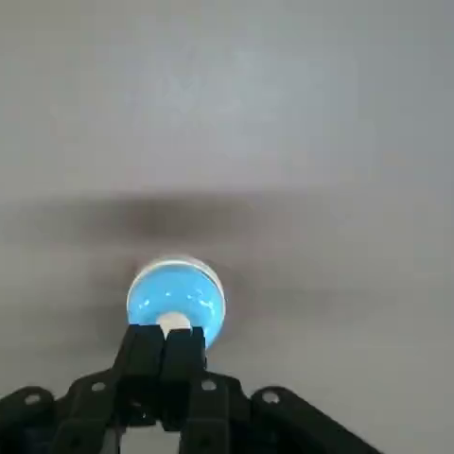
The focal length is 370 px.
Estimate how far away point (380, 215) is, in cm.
22.6
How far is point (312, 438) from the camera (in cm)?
8.2
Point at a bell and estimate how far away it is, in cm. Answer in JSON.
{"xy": [176, 300], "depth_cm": 20.6}
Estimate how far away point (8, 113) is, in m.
0.220
